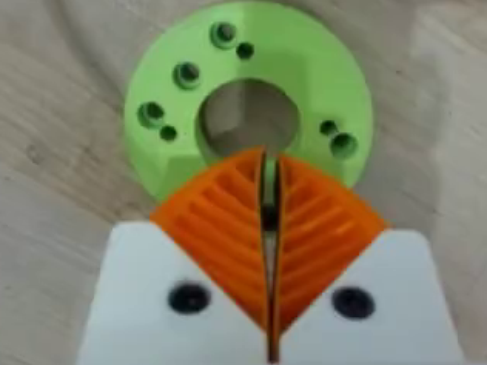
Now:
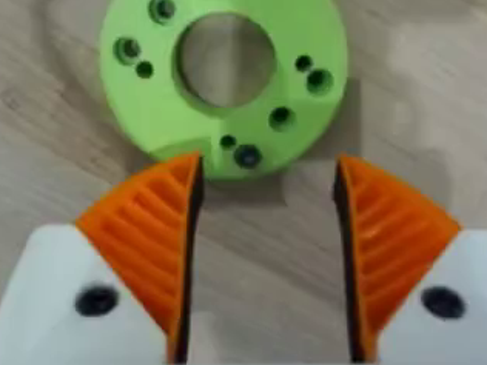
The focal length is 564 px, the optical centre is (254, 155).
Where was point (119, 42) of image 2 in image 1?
[143, 106]
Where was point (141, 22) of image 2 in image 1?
[165, 87]
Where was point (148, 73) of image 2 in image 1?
[172, 136]
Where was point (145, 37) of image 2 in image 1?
[169, 102]
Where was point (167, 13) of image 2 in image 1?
[191, 78]
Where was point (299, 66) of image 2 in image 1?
[324, 130]
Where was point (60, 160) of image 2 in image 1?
[85, 213]
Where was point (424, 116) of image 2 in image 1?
[450, 173]
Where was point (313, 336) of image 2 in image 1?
out of view
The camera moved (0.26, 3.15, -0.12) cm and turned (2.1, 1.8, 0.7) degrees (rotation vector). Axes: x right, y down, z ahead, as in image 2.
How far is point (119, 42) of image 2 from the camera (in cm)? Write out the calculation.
In image 1: (143, 106)
Lens distortion: small
Without the rotation = (143, 106) rotated by (-2.1, -1.8, -0.7) degrees = (124, 128)
Shift in y = 128 - 42 = 86 px
Pixels from centre = 128 - 155 = -27 px
Depth = (focal length * move down - pixels from centre * move ahead) / shift = (564 * 3.15 - (-27) * (-0.12)) / 86 = (1776.6 - 3.24) / 86 = 1773.36 / 86 = 20.6 cm
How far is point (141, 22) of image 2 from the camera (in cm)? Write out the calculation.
In image 1: (165, 87)
Lens distortion: small
Without the rotation = (165, 87) rotated by (-2.1, -1.8, -0.7) degrees = (146, 109)
Shift in y = 109 - 22 = 87 px
Pixels from centre = 109 - 155 = -46 px
Depth = (focal length * move down - pixels from centre * move ahead) / shift = (564 * 3.15 - (-46) * (-0.12)) / 87 = (1776.6 - 5.52) / 87 = 1771.08 / 87 = 20.4 cm
